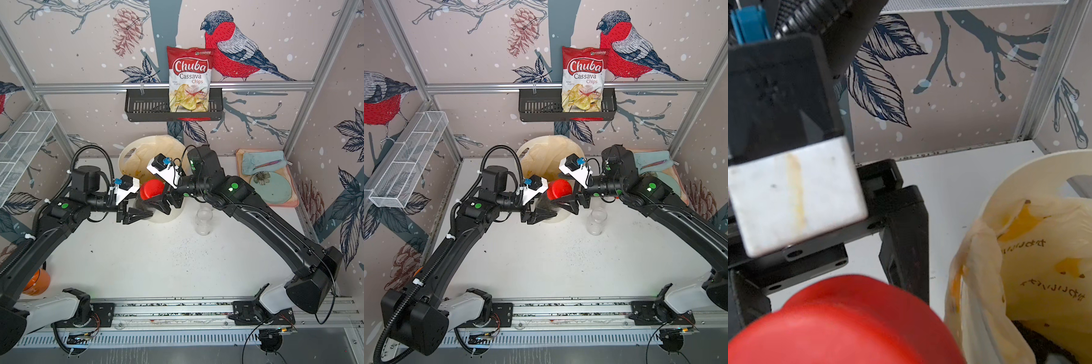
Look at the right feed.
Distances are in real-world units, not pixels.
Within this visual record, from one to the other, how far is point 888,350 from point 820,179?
0.038m

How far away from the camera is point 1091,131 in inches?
27.14

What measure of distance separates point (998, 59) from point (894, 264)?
0.656 m

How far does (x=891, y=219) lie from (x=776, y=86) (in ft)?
0.294

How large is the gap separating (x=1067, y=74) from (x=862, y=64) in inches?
17.74

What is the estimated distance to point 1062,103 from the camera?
749 mm

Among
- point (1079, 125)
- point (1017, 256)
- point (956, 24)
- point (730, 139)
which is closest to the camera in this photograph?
point (730, 139)

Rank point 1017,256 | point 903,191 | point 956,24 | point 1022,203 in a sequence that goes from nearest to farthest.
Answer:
point 903,191, point 1022,203, point 1017,256, point 956,24

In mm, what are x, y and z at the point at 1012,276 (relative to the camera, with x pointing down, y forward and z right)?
(110, 394, 126)

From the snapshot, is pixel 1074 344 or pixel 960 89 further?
pixel 960 89

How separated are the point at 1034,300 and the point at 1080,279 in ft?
0.221

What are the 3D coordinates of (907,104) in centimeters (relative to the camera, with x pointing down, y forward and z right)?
(-16.2, 71.8, -0.7)

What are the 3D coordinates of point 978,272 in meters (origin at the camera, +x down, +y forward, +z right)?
(0.053, 0.197, 0.042)

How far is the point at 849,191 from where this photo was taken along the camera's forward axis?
0.250 feet

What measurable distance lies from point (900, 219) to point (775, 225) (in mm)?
85

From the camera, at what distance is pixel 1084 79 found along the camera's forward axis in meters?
0.687

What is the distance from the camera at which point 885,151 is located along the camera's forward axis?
2.564 feet

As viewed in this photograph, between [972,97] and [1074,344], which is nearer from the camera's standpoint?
[1074,344]

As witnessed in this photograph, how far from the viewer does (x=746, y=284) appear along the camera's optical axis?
0.448 feet

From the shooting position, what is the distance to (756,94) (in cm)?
7.0

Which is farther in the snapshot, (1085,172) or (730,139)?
(1085,172)

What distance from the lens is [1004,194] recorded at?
0.270m

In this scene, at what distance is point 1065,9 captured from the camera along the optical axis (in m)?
0.665
